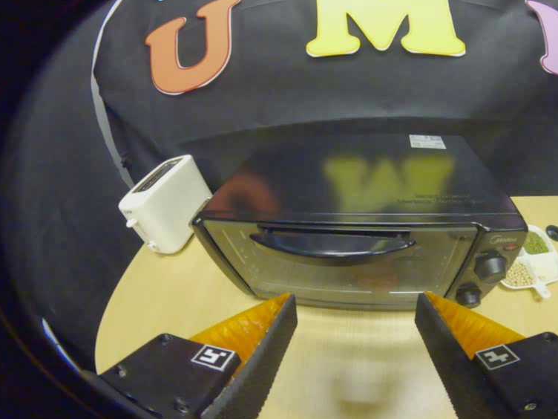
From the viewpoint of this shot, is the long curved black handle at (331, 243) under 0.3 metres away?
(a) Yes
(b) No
a
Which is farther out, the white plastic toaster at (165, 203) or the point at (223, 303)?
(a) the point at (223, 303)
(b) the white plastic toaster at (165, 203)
b
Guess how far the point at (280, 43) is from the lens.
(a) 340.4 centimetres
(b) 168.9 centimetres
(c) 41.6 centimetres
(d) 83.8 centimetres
c
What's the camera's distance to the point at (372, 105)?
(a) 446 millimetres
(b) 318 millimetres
a
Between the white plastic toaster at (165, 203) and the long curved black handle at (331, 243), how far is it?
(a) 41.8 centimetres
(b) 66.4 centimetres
a
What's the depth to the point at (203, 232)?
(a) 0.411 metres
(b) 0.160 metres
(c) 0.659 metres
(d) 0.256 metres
d
